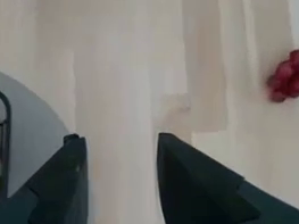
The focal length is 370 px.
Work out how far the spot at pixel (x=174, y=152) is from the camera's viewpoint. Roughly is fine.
9 centimeters
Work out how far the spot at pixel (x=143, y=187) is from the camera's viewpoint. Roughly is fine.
45 centimeters
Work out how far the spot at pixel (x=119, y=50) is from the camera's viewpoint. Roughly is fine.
46 centimeters
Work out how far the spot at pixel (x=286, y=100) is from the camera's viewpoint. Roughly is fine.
50 centimeters
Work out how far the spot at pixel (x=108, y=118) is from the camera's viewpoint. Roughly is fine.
45 centimeters
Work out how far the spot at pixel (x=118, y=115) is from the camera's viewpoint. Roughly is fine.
45 centimeters
